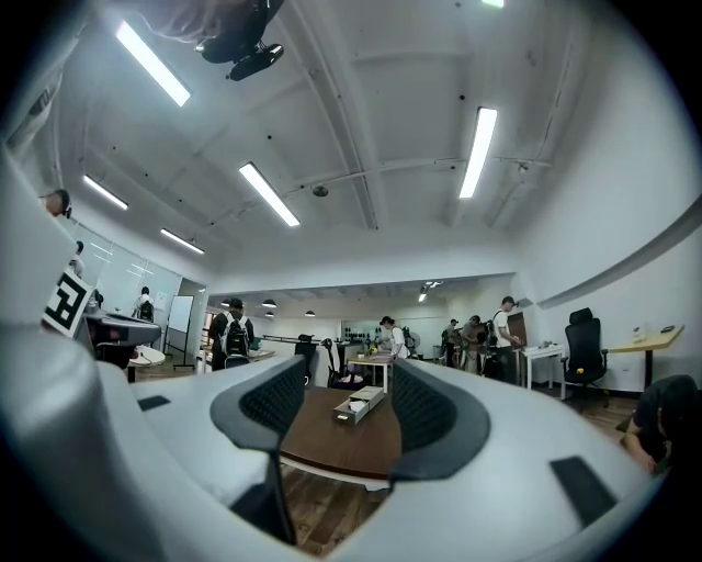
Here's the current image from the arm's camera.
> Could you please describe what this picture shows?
A fisheye view past a gripper's two dark jaws shows a bright, white-walled workspace with several people, tables, an office chair and long ceiling lights.
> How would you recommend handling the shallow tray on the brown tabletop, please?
Grip it gently by its sides and keep it level so that nothing inside spills out.
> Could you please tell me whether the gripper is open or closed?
It is open.
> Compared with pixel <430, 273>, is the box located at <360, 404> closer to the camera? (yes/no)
yes
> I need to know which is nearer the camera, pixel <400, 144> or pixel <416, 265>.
Comparing pixel <400, 144> and pixel <416, 265>, the smaller distance from the camera belongs to pixel <400, 144>.
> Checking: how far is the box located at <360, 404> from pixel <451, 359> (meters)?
The estimated distance from pixel <451, 359> to the box located at <360, 404> is 5.55 m.
